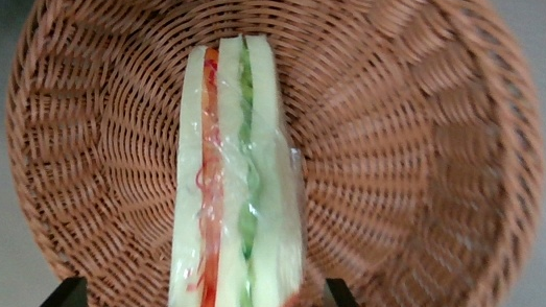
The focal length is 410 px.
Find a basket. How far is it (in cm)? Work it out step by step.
Position in the image: (407, 90)
Opposite edges: (8, 142), (541, 142)
Apparent size = 541 - 8 = 533 px
True size ≈ 29.0 cm
Distance from the camera = focal length × true size / apparent size = 410 × 29.0 / 533 = 22.3 cm
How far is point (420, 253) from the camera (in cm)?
24.8
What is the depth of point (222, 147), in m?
0.189
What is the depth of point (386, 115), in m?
0.240
